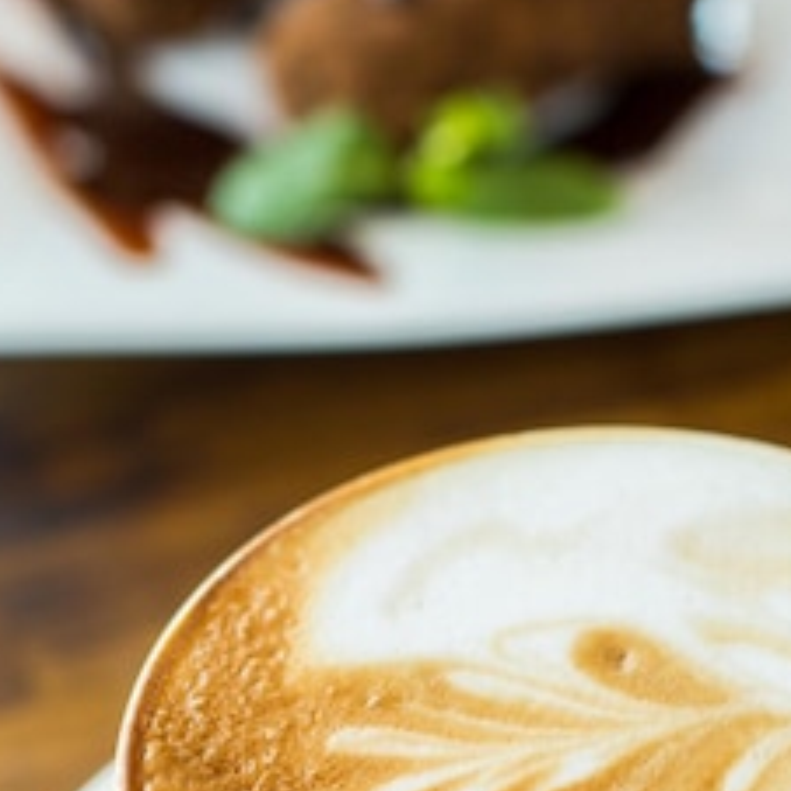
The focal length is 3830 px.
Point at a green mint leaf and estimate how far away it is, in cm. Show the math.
Location: (519, 190)
Opposite edges: (411, 190), (617, 187)
Apparent size = sqrt((617 - 411)**2 + (190 - 187)**2) = 206 px
True size ~ 3.2 cm
Depth = focal length * true size / apparent size = 3830 * 3.2 / 206 = 59.5 cm
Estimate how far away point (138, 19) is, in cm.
65.2
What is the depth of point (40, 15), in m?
0.650
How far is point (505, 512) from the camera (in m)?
0.443
